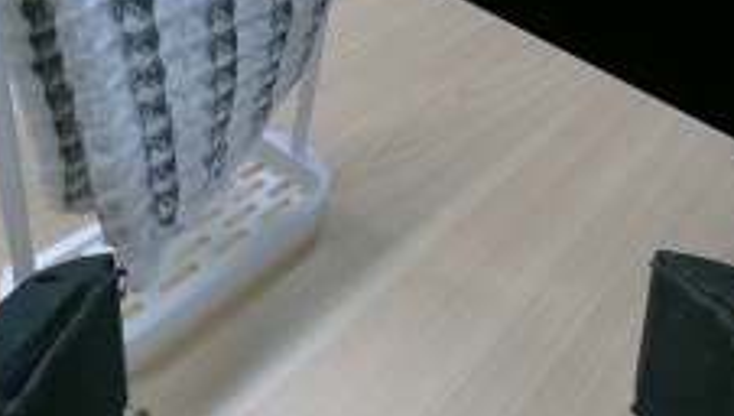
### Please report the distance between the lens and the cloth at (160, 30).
19.1 centimetres

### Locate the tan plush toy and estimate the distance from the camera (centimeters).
I can't find the tan plush toy in this picture.

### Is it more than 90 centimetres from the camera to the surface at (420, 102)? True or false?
false

